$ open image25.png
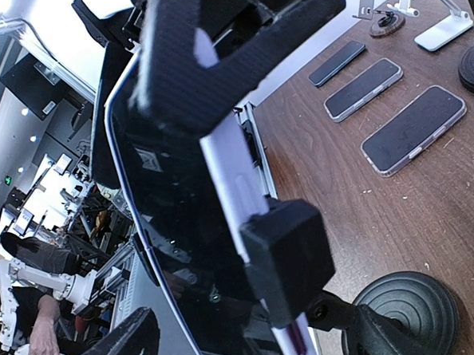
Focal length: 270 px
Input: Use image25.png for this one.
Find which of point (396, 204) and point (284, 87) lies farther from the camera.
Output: Point (284, 87).
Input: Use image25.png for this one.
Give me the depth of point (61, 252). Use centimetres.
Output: Depth: 216.4cm.
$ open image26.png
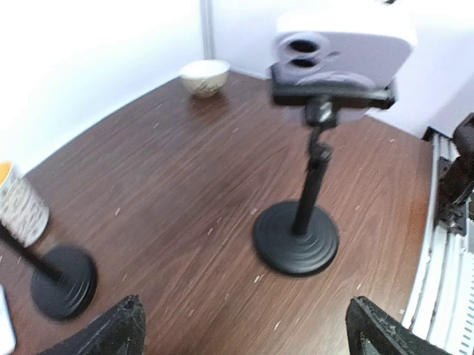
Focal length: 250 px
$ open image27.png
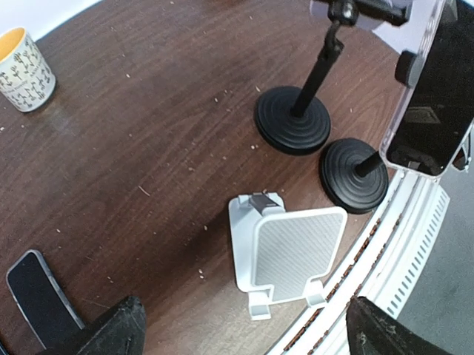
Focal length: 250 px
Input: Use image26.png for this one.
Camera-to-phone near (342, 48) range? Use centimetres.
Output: Its depth is about 10.6cm.
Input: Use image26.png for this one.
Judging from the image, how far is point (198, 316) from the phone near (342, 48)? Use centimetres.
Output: About 27.8cm apart.
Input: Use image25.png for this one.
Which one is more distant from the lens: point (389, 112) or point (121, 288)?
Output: Point (121, 288) is the farther one.
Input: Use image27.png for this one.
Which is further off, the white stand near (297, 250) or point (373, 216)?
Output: It's point (373, 216).
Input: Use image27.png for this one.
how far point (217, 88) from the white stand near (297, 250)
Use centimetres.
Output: About 27.4cm, straight-line.
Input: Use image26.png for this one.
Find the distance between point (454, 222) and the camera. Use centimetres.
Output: Somewhere near 30.5cm.
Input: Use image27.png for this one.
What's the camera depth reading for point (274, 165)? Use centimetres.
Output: Its depth is about 32.2cm.
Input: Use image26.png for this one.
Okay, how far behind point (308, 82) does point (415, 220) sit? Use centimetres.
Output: 18.1cm.
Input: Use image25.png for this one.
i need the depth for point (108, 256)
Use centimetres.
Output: I'd say 313.0cm.
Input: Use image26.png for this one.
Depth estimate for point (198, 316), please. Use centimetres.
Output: Estimated at 25.0cm.
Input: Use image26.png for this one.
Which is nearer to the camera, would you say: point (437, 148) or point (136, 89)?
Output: Pretty sure it's point (437, 148).
